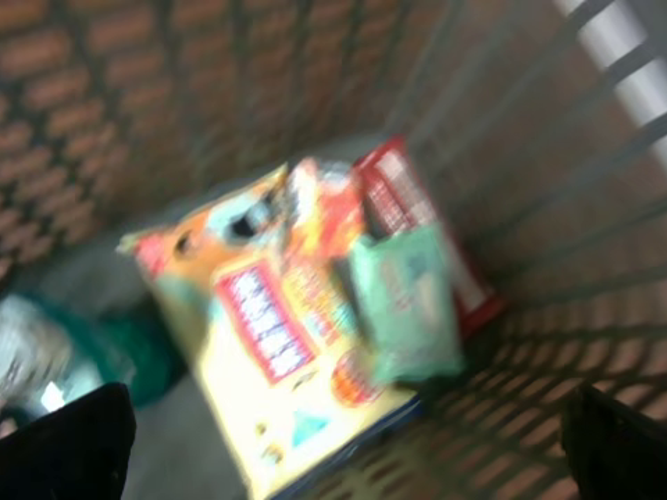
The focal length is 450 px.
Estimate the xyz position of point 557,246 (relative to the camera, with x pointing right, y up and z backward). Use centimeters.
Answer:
(15.2, 0.2, -30.1)

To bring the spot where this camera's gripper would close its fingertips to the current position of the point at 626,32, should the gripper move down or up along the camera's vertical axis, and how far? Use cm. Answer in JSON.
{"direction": "up", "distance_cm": 13.8}

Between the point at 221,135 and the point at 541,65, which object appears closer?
the point at 541,65

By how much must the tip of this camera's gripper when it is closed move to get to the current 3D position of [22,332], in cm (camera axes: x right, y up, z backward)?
(-12.0, 0.2, -7.9)

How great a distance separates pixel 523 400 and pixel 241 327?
7.62 inches

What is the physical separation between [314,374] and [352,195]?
0.144 metres

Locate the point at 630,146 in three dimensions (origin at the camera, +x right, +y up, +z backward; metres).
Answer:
(0.156, 0.054, -0.231)

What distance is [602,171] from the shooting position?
0.251 meters

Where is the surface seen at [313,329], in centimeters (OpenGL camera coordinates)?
(-1.5, -5.9, -33.6)

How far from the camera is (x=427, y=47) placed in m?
0.310

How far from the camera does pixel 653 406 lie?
0.212 metres

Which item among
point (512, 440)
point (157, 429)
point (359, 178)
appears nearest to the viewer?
point (512, 440)

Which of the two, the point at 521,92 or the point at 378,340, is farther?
the point at 378,340

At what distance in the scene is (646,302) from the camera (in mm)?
252

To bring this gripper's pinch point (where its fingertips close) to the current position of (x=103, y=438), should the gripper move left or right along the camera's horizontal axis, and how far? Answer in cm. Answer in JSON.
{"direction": "left", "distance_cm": 4.7}

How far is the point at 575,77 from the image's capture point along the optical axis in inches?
9.48

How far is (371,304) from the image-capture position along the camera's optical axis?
34.9 cm

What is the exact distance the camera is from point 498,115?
298 mm

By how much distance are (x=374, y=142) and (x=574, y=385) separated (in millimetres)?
248

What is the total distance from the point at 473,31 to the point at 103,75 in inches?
8.42

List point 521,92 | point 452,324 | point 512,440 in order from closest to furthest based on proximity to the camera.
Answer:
point 512,440 < point 521,92 < point 452,324

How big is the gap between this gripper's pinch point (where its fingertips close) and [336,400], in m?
0.238

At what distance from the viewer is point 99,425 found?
0.088 meters

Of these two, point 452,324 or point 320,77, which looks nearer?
point 320,77

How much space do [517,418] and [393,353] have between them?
10.2cm

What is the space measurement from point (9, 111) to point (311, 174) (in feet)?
0.668

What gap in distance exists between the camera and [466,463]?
24.8 centimetres
